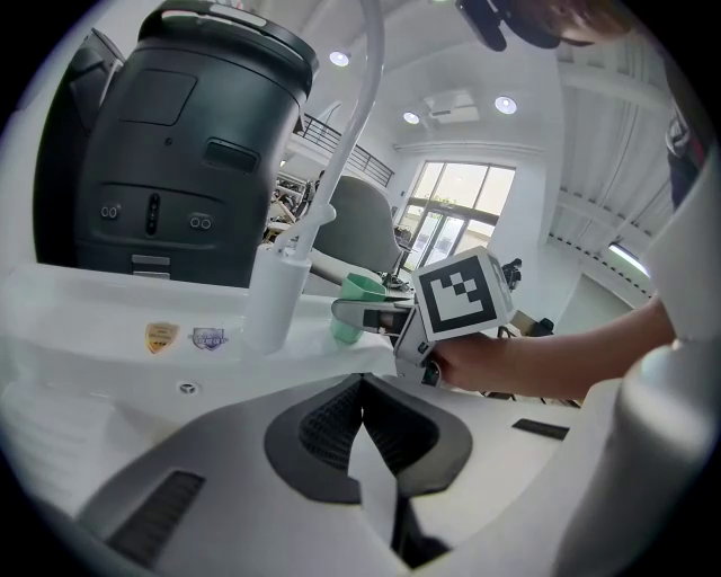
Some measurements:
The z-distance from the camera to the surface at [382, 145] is 4954 mm.
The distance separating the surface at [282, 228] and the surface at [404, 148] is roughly 6554 mm.
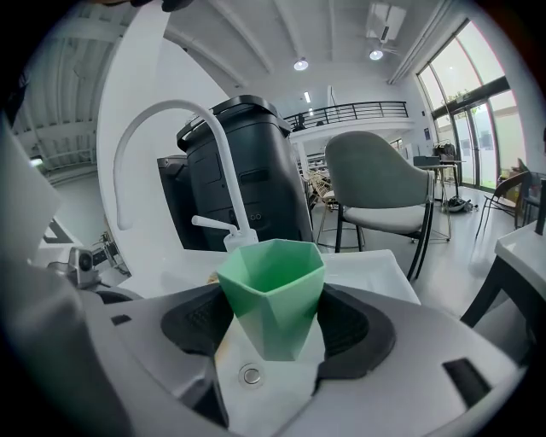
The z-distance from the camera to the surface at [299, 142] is 4859 mm.
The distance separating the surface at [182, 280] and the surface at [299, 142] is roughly 5814 mm.
